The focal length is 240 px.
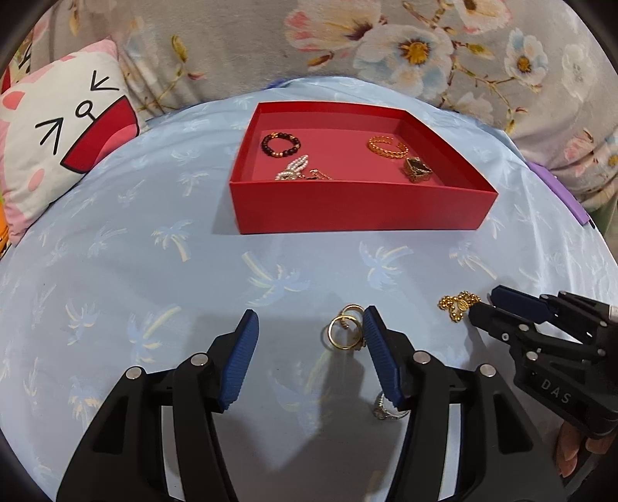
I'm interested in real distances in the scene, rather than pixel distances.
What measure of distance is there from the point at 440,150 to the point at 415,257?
0.588ft

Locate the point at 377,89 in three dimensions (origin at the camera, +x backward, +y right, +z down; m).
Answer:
(-0.386, 0.138, -0.326)

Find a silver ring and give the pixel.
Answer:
(387, 414)

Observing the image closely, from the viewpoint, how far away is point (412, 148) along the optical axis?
0.323 meters

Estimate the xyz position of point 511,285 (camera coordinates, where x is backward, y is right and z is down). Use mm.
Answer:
(-160, 189, 33)

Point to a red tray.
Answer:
(359, 211)

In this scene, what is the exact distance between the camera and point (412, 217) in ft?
0.613

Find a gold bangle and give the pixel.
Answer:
[387,147]

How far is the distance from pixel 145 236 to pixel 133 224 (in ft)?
0.105

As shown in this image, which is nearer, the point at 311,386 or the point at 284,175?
the point at 311,386

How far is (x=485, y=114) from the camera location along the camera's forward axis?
40.5 centimetres

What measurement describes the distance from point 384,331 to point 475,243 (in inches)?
6.82

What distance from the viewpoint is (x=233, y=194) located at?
0.511 ft

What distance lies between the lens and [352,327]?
0.450ft

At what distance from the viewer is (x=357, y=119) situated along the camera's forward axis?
0.336 metres

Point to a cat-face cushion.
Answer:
(58, 143)

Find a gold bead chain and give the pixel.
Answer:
(460, 303)

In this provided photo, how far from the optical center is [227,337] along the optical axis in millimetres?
90

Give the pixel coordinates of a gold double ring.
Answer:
(345,331)

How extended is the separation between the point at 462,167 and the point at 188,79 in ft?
1.726

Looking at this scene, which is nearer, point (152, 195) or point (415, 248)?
point (415, 248)

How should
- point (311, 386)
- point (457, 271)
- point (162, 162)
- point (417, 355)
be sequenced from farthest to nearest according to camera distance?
point (162, 162) > point (457, 271) > point (311, 386) > point (417, 355)

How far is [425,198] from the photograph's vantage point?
17.2cm
